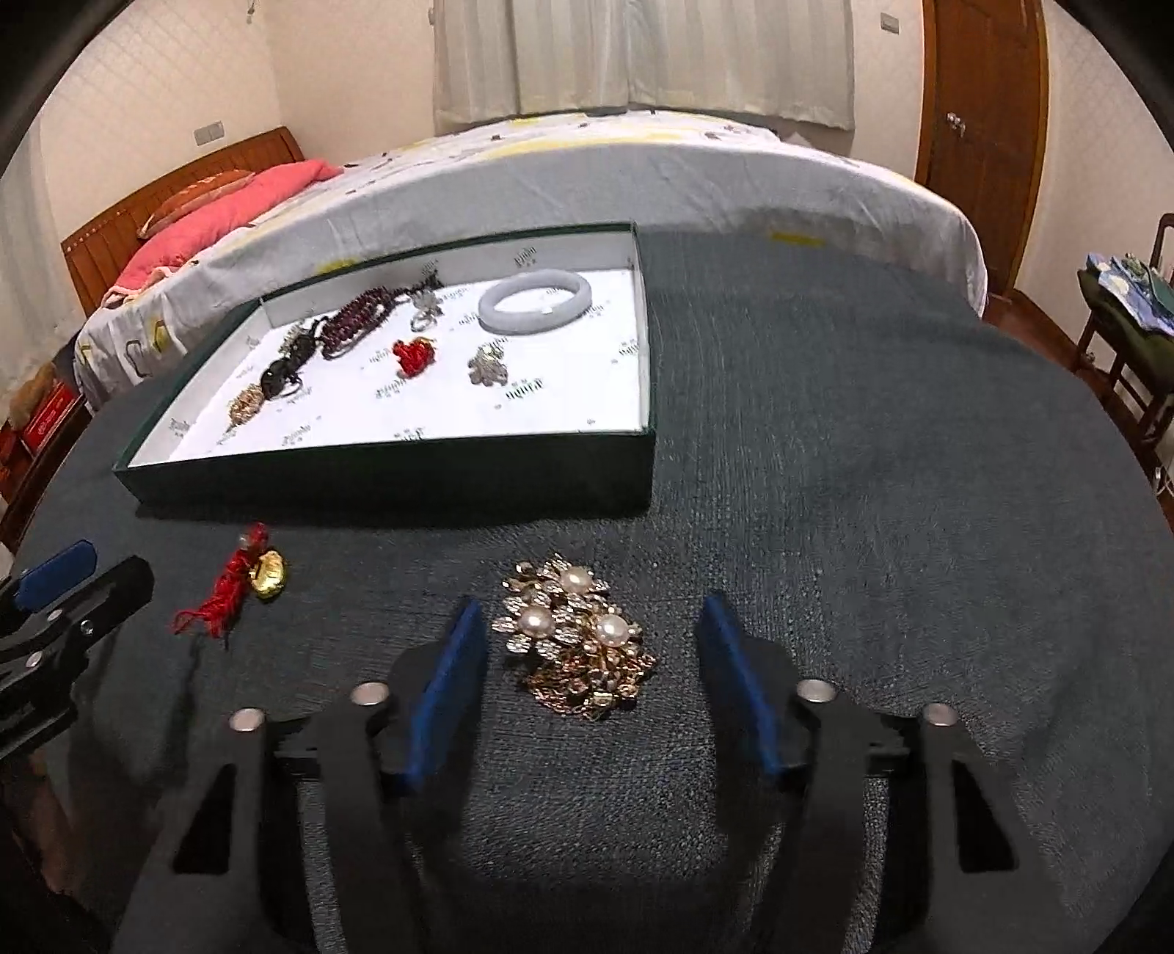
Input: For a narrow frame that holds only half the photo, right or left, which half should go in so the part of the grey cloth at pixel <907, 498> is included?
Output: right
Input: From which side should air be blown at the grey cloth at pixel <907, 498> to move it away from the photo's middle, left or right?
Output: left
